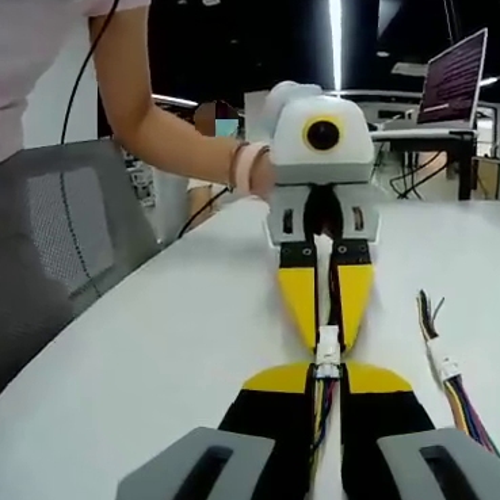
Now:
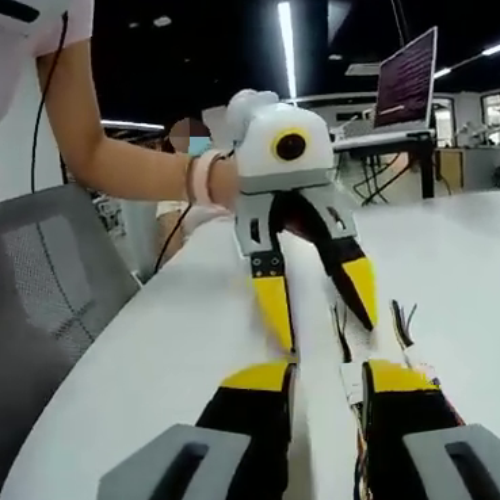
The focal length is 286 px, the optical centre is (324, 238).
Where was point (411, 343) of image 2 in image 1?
[435, 335]
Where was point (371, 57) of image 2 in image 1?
[418, 58]
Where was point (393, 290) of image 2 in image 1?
[421, 280]
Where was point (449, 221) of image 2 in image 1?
[481, 223]
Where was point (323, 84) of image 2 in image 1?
[368, 80]
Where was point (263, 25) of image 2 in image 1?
[312, 14]
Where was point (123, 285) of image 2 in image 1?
[145, 245]
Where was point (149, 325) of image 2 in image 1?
[164, 286]
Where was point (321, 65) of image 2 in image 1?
[368, 60]
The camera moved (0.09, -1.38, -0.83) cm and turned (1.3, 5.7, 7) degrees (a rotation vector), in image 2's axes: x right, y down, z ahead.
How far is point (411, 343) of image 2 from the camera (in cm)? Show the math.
Same point in image 1: (435, 335)
Lens distortion: too large to triangulate
Estimated depth ≈ 17.3 cm
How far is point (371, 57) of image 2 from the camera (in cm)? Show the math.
Same point in image 1: (418, 58)
Lens distortion: too large to triangulate
Estimated depth ≈ 420.6 cm
